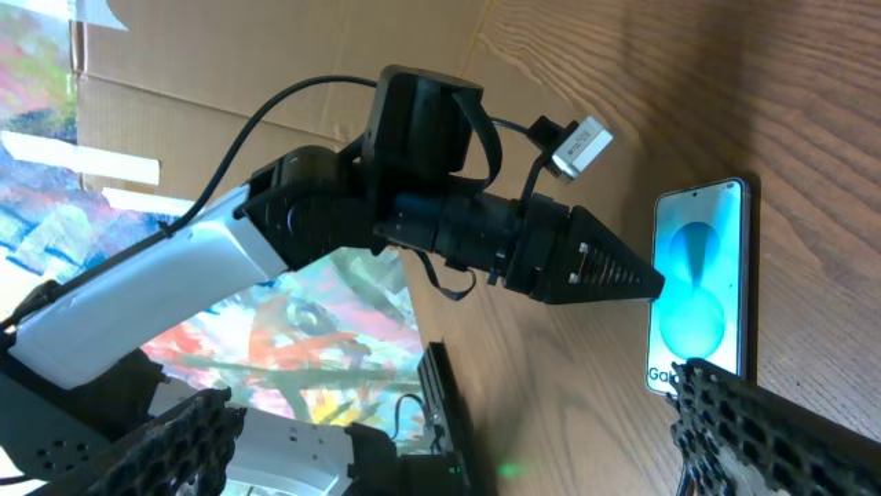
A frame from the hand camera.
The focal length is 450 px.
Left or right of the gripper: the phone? Going by the photo, right.
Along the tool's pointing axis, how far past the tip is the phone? Approx. 21.0 centimetres.
